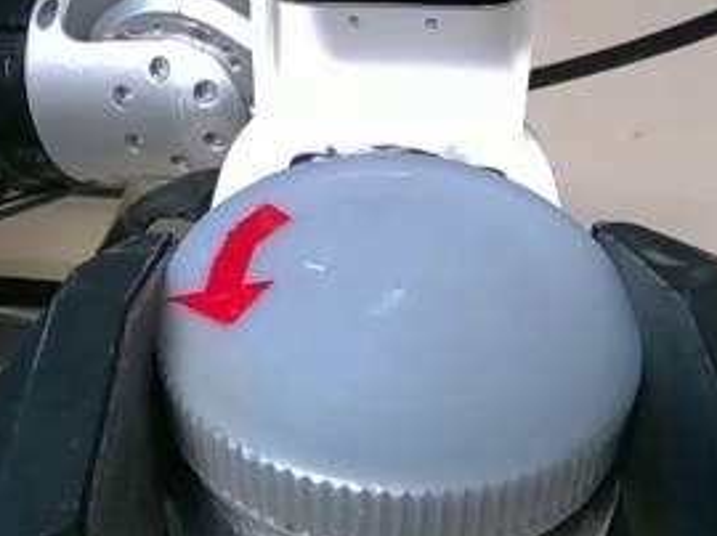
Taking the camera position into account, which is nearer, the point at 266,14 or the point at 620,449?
the point at 620,449

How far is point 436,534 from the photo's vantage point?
0.098m

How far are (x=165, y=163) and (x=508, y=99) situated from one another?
10.9cm

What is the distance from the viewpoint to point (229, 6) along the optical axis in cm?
25.9

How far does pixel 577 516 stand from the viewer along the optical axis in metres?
0.108

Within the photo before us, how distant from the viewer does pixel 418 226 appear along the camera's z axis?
0.122 m

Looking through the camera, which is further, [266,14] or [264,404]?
[266,14]

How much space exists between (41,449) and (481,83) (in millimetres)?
123

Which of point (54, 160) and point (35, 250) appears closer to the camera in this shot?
point (54, 160)

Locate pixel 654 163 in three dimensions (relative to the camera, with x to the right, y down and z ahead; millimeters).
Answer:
(136, -49, 492)

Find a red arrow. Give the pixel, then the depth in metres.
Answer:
[232,264], 0.115 metres

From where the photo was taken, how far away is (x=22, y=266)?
4.065 feet

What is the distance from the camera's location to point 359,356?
106 millimetres

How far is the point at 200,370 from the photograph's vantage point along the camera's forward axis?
10.4 centimetres

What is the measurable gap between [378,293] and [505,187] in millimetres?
25

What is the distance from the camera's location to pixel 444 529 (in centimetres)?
9.8

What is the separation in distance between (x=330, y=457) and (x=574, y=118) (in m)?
0.447

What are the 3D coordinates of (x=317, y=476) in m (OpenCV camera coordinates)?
(-0.004, 0.019, 0.096)
